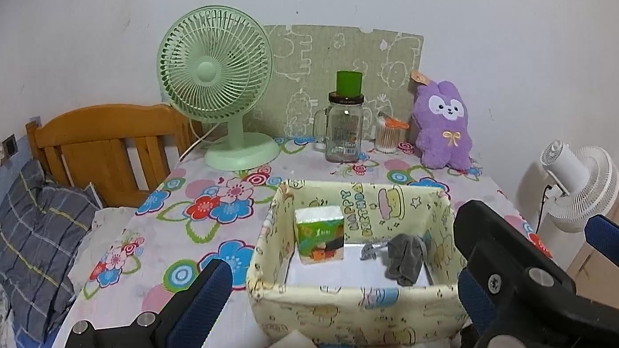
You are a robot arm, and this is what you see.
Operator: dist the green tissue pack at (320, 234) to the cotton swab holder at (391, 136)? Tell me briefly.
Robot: It's about 38.4 centimeters.
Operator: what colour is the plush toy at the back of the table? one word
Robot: Purple
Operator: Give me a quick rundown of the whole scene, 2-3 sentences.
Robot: A table with a floral cloth has a patterned fabric bin on it, holding a small green and white packet and a crumpled grey cloth. Behind the bin are a green fan, a glass jar with a green lid, a small container with an orange-red top and a purple plush toy. A wooden headboard and checked bedding are on the left, and a white fan is on the right.
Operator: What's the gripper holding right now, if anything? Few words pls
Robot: Nothing visible
